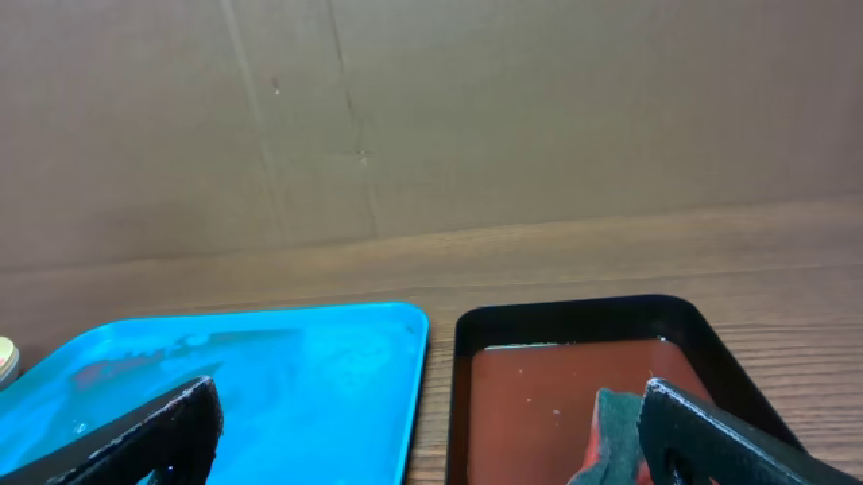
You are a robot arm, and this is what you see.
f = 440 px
Q: What is the projected distance from the fingertips to the turquoise tray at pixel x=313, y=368 along the approach direction? Answer in centimeters. Answer in JSON.
A: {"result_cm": 24.5}
Q: How far left or right of the fingertips is the turquoise tray? Answer in centimeters. Answer in JSON. Count right as positive.
A: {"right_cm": -10.7}
